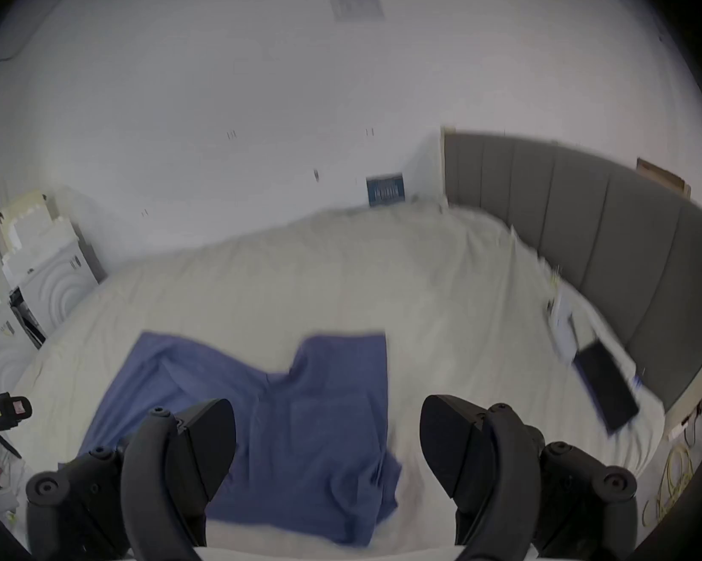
How far is the spot at <330, 337> from me, looking through this camera? Tell me briefly.

Its depth is about 43.2 cm.

how far away is the spot at <148, 275> from the camera in this shot
Tell me briefly.

Roughly 84.6 cm from the viewpoint.

What distance separates the spot at <391, 100> from the spot at <169, 379>? Tell me briefly.

Around 126.4 cm.

What's the distance from my viewpoint to the spot at <169, 379>? Tell me briefly.

About 36.6 cm.

Tell me the distance from the viewpoint to the spot at <208, 284>. Tell me briefly.

That's 66.9 cm.

Depth of the spot at <391, 100> minus depth of the spot at <486, 296>? Tell me briefly.

44.4 cm behind.

